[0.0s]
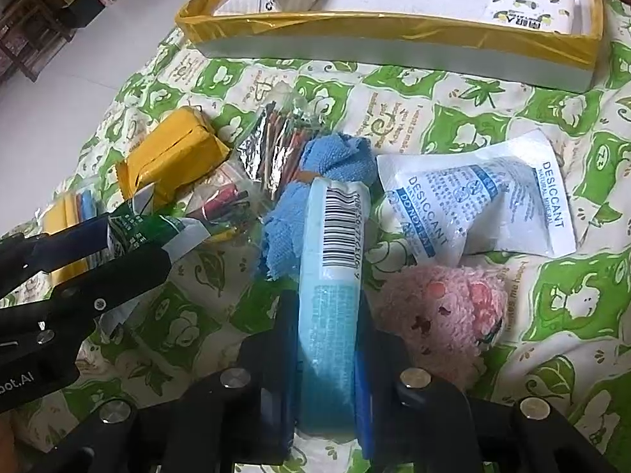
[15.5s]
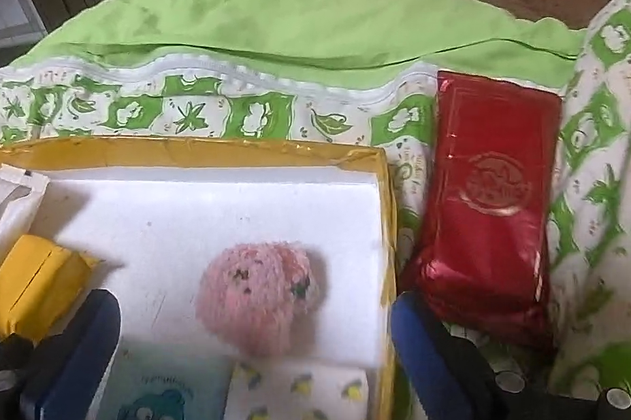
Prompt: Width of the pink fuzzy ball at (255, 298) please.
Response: 48mm

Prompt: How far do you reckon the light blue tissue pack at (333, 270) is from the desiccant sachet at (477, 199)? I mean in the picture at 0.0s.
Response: 82mm

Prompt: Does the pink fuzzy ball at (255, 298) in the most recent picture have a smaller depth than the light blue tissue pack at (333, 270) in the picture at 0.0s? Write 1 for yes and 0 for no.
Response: 0

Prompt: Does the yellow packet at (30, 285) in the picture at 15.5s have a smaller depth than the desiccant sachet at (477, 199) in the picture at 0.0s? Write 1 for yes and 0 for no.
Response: 0

